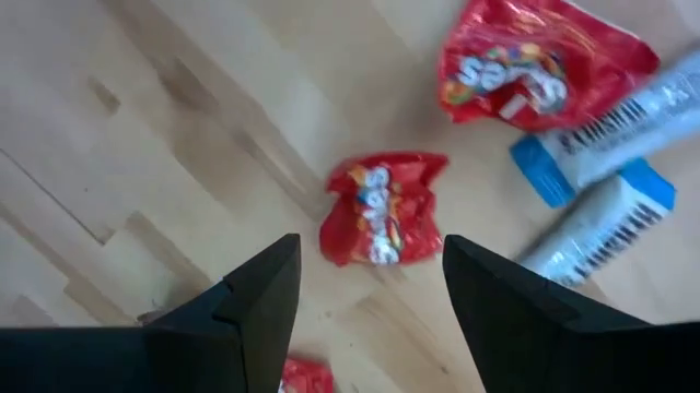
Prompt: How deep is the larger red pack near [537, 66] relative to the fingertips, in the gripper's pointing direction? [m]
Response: 0.056m or so.

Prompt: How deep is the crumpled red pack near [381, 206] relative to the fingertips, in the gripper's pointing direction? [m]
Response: 0.056m or so.

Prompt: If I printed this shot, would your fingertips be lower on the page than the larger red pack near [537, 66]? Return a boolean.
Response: True.

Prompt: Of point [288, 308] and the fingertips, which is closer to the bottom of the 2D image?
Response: Point [288, 308] is closer to the bottom edge than the fingertips.

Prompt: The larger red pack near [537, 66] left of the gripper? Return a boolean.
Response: false

